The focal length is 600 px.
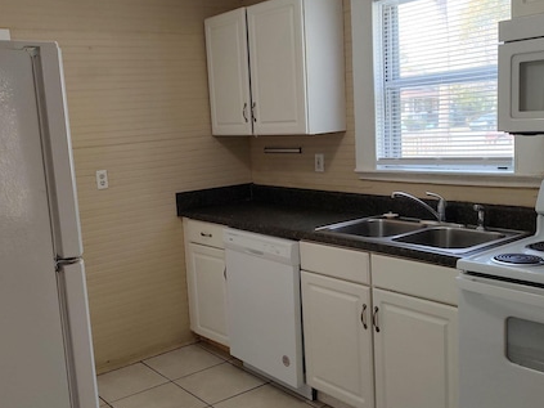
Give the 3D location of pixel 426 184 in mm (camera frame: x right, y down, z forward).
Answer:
(773, -97, 3077)

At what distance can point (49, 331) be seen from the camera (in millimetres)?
1225

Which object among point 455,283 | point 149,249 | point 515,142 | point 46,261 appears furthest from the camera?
point 149,249

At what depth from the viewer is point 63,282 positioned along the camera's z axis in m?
1.24

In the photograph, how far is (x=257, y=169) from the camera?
4.12 metres

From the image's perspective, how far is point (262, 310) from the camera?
320 cm

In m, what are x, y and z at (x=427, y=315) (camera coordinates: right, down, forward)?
(0.62, 0.45, 2.44)

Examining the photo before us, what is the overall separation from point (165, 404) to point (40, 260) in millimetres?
2153

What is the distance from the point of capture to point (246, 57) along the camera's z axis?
356 centimetres

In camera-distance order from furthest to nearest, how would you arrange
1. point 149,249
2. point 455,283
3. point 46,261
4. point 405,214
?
1. point 149,249
2. point 405,214
3. point 455,283
4. point 46,261

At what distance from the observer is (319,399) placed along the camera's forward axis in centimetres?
309

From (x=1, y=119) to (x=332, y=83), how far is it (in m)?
2.46

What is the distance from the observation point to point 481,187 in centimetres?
284

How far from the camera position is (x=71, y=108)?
3.31 metres

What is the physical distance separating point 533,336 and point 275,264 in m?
1.34

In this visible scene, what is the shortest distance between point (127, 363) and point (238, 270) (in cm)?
101

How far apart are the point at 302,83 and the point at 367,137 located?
464mm

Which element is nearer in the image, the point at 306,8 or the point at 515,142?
the point at 515,142

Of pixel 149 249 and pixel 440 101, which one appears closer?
pixel 440 101

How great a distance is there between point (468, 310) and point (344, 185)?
1.48 meters

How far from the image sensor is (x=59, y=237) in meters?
1.23

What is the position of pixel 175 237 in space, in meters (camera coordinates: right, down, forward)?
(-0.63, 0.22, 3.84)

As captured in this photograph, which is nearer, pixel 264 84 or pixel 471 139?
pixel 471 139
